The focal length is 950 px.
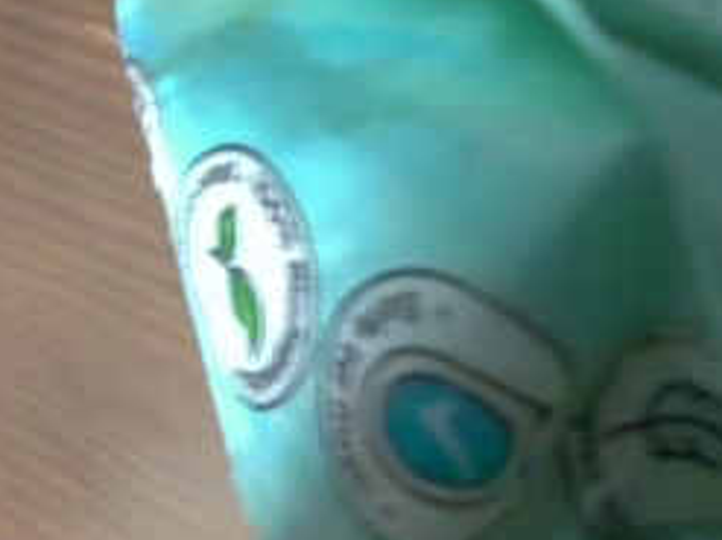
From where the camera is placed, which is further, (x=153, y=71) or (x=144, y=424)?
(x=144, y=424)

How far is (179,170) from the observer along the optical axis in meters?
0.068

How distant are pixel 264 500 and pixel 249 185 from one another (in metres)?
0.021

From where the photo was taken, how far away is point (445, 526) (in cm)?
6.1

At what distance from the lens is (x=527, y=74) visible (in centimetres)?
6.0

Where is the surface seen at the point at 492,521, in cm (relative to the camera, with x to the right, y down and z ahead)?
(0.9, 1.6, 6.1)

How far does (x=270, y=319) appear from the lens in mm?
65

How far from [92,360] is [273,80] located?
0.315ft

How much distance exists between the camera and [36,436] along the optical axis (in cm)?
17.9

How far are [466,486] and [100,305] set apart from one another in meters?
0.092

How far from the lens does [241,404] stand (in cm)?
6.7

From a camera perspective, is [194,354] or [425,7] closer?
[425,7]

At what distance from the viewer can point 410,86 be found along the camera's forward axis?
2.45 inches

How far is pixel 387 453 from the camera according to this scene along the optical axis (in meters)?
0.061

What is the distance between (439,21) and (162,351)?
8.7 centimetres

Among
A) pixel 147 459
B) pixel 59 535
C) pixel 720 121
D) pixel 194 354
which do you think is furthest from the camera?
pixel 59 535

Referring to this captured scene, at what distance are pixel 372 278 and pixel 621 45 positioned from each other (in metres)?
0.022

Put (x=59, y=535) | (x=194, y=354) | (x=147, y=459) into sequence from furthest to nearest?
(x=59, y=535) → (x=147, y=459) → (x=194, y=354)

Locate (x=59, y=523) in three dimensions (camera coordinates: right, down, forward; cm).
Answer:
(-5.8, 5.0, 19.6)

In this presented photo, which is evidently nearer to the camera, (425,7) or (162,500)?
(425,7)

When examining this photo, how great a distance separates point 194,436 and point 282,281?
89mm

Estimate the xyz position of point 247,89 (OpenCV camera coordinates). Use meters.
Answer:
(-0.008, -0.013, 0.066)

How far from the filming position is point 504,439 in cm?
6.0
